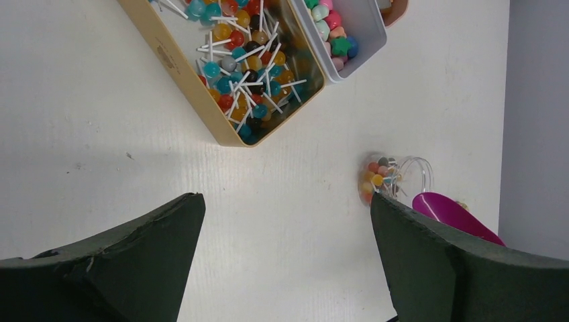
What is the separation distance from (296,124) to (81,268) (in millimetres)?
281

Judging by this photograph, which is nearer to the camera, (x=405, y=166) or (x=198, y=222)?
(x=198, y=222)

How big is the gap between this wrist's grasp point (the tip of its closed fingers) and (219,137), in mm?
139

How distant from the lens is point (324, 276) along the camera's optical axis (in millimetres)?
371

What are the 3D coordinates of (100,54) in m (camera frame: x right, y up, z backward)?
(-0.144, 0.083, -0.220)

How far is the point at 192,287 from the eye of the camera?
27.3 centimetres

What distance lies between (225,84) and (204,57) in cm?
3.1

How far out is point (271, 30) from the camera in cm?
28.5

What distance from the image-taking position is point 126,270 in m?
0.081

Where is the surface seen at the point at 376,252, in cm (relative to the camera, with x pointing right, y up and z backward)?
(12.8, -13.1, -42.8)

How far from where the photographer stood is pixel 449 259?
0.076 m

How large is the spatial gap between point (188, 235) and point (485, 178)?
695 mm

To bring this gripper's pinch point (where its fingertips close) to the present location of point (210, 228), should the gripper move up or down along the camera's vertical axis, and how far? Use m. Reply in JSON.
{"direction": "down", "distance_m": 0.044}

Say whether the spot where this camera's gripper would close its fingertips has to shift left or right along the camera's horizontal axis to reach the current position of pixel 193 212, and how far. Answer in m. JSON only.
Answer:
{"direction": "left", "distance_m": 0.043}

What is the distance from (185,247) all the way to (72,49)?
185mm

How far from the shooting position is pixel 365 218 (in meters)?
0.409

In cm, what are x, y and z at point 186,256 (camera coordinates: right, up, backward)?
(-4.5, -4.1, -12.7)

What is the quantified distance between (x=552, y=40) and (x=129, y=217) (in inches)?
36.96

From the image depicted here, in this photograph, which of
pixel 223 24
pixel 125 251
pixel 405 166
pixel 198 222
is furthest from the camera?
pixel 405 166

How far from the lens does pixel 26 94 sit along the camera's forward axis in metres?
0.197

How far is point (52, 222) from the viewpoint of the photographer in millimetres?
210

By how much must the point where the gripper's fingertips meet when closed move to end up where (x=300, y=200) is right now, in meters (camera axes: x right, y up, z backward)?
(0.015, -0.025, -0.191)

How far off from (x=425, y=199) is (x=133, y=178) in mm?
335

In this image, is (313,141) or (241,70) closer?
(241,70)

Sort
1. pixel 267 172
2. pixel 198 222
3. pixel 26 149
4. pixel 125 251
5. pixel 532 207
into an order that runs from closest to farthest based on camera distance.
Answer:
1. pixel 125 251
2. pixel 198 222
3. pixel 26 149
4. pixel 267 172
5. pixel 532 207

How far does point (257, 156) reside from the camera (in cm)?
30.4

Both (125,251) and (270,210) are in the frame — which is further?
(270,210)
